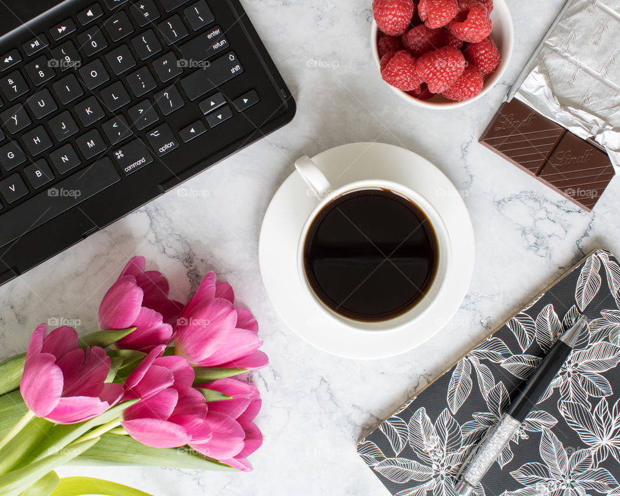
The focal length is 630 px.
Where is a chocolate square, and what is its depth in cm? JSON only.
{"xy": [522, 135], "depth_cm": 41.9}
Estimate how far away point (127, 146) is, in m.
0.385
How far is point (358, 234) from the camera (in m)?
0.401
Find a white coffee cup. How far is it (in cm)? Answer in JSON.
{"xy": [413, 196], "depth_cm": 36.9}
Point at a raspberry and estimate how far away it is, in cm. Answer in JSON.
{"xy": [440, 68], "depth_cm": 37.0}
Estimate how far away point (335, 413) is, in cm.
44.4
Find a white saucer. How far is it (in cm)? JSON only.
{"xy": [305, 203], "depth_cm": 41.4}
